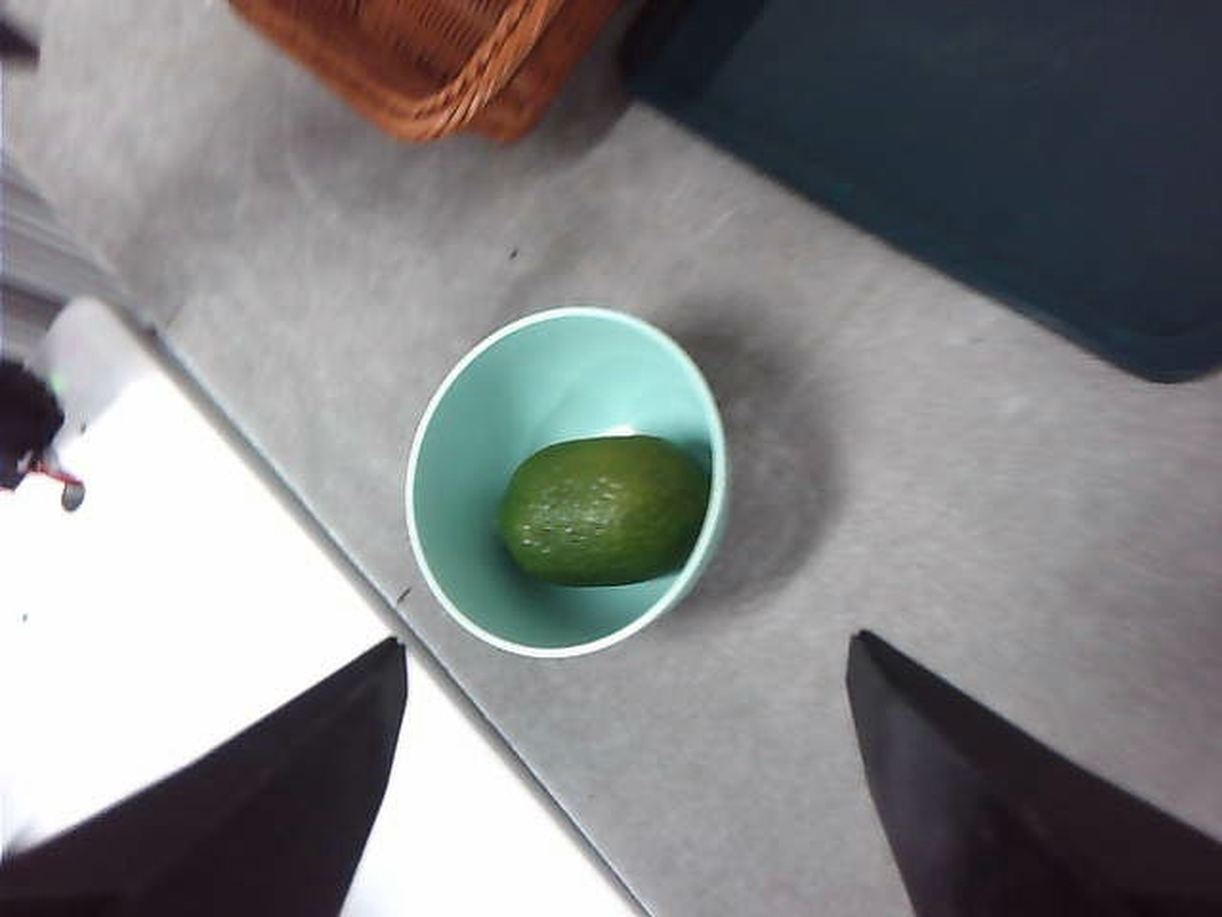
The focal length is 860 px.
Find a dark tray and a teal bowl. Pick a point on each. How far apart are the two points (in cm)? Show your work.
Dark tray: pixel (1028, 144), depth ≈ 30.1 cm
Teal bowl: pixel (562, 373), depth ≈ 32.7 cm
Difference in the image plane ≈ 18.1 cm
Depth difference = 32.7 − 30.1 = 2.6 cm
Straight-line distance = √(difference in the image plane² + depth difference²) = √(18.1² + 2.6²) = 18.3 cm
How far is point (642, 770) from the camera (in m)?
0.312
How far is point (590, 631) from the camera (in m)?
0.293
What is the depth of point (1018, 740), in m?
0.089
